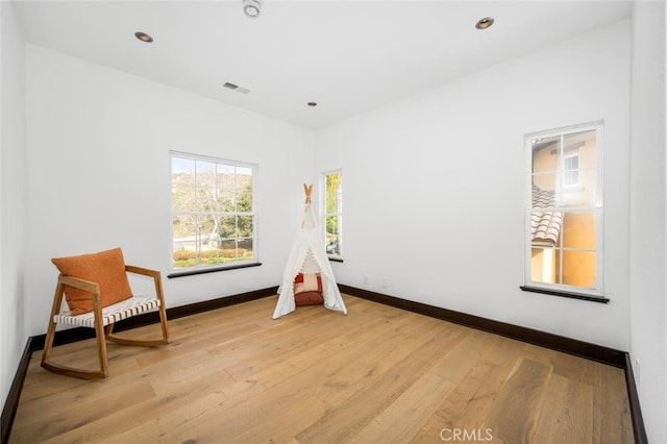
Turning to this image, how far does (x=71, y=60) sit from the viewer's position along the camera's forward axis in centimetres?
271

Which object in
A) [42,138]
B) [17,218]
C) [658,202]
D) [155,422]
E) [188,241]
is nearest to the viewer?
[658,202]

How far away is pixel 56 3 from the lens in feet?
6.75

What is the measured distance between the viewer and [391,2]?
2047 millimetres

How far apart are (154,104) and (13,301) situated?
7.70 ft

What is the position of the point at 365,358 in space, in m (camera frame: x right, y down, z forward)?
(0.28, 1.19, 2.39)

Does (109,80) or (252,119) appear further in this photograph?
(252,119)

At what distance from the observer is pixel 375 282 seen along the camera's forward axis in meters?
4.02

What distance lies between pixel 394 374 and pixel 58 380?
2.55 meters

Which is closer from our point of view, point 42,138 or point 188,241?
point 42,138

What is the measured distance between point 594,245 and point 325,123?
12.5 feet

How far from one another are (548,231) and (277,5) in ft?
10.2

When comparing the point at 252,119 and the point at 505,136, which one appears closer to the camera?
the point at 505,136

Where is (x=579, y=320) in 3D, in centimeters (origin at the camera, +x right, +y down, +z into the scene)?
(217, 87, 239)

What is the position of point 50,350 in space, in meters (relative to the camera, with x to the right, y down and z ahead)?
(-2.44, 1.11, 2.34)

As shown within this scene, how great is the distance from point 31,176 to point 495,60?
465 cm

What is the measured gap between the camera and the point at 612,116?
2.27 meters

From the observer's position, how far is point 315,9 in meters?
2.11

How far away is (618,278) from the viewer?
224cm

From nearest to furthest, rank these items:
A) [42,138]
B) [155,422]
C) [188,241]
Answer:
[155,422]
[42,138]
[188,241]

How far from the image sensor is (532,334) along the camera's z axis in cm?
262

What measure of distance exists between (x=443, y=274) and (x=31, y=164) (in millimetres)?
4348

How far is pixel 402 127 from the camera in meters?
3.68
